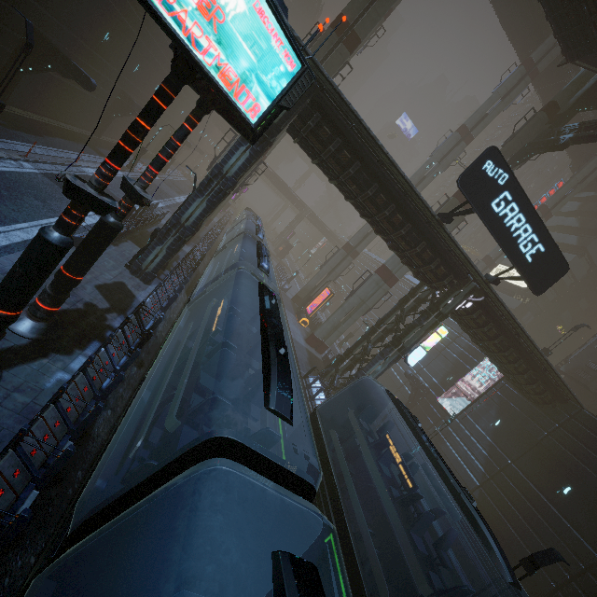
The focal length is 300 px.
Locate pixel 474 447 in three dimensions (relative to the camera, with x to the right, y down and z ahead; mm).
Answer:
(13990, 11838, 23750)

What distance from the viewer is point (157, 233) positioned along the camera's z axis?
14164 millimetres

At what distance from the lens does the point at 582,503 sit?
1775 centimetres

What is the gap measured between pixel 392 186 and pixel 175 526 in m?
14.5

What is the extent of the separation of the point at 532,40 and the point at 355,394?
47353 millimetres

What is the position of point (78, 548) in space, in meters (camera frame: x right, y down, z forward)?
(-2.61, 2.96, 3.55)

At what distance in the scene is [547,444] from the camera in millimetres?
20531

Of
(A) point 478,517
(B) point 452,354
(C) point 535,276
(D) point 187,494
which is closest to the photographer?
(D) point 187,494

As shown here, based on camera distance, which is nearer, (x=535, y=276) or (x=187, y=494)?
(x=187, y=494)

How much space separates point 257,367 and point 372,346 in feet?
41.3

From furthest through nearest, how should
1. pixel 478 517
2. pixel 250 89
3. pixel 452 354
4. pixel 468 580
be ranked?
pixel 452 354
pixel 468 580
pixel 478 517
pixel 250 89

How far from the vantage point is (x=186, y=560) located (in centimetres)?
382

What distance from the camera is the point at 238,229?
2652 cm

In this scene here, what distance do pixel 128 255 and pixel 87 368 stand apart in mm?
9565

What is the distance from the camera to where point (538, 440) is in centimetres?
2109

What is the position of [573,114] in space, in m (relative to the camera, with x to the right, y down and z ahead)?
(21.64, -14.51, 23.52)

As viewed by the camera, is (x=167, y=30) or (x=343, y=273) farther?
(x=343, y=273)

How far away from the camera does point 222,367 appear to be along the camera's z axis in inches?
259

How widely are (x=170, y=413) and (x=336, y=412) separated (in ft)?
30.3

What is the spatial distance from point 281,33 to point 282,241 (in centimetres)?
6049

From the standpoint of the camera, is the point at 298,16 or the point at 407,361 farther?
the point at 298,16

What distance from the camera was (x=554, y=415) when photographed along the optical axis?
21.3 metres

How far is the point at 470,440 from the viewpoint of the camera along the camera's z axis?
2425cm
